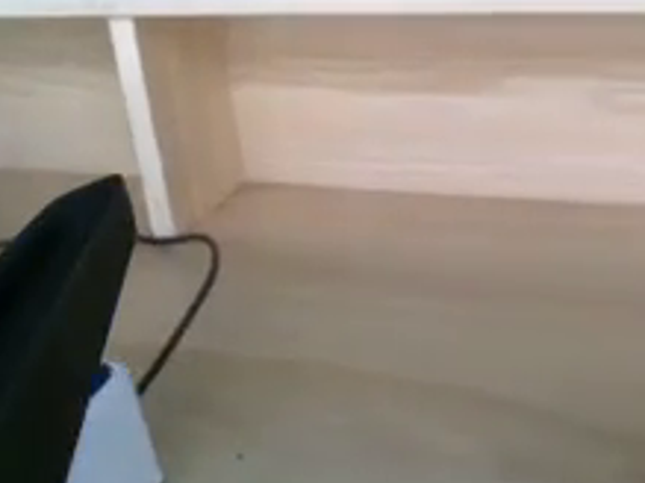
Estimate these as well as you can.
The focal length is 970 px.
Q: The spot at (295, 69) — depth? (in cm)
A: 69.2 centimeters or so.
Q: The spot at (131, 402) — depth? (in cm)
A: 40.8 centimeters or so.
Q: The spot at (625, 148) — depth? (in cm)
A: 61.9 centimeters or so.
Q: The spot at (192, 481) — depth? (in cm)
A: 44.6 centimeters or so.
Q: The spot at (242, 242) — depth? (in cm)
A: 66.0 centimeters or so.
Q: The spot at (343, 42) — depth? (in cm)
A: 66.5 centimeters or so.
